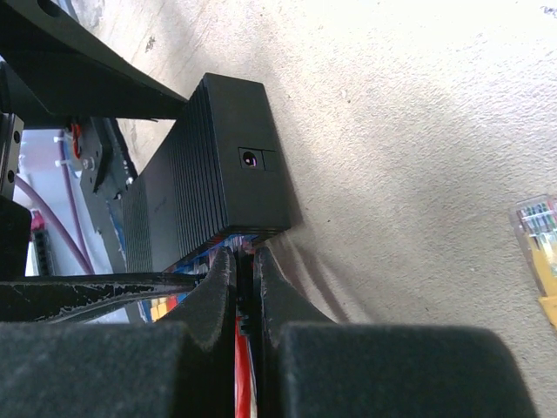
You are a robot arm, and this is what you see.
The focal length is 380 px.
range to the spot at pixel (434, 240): 11.7 centimetres
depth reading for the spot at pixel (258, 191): 14.2 centimetres
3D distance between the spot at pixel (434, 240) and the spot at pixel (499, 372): 8.9 centimetres
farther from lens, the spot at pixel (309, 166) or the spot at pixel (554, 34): the spot at pixel (309, 166)
